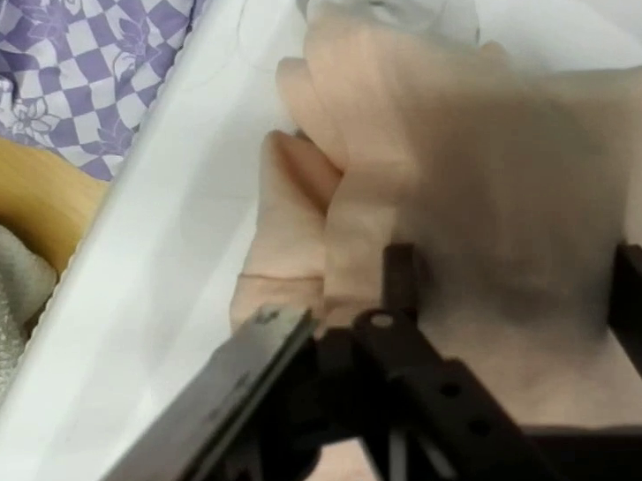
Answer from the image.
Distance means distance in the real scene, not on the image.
- The point at x=376, y=149 and the point at x=438, y=243: distance?
- 31 mm
- Length of the straight line joining the point at x=457, y=59 and the point at x=132, y=6?
- 210 mm
- How much is the distance from the point at x=436, y=44 to the point at x=481, y=470?
- 125 mm
- I wonder if the point at x=436, y=44 is further away from the camera than the point at x=481, y=470. (Y/N)
- Y
